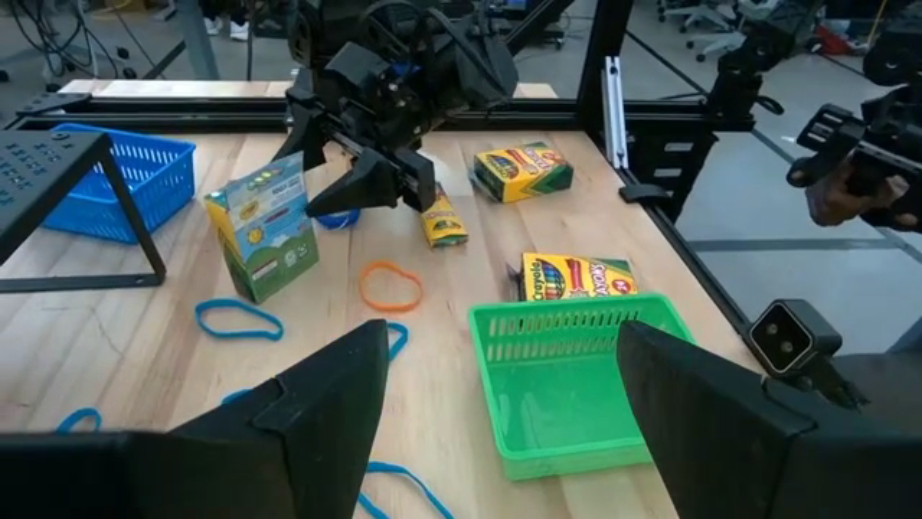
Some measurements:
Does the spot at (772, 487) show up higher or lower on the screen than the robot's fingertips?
Lower

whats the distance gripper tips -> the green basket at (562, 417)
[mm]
About 244 millimetres

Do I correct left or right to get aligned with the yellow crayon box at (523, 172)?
Right

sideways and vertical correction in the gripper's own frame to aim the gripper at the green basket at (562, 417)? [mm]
58 millimetres to the right and 159 millimetres down

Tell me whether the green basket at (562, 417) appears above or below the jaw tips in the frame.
Below

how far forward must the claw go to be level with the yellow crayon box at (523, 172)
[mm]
About 445 millimetres

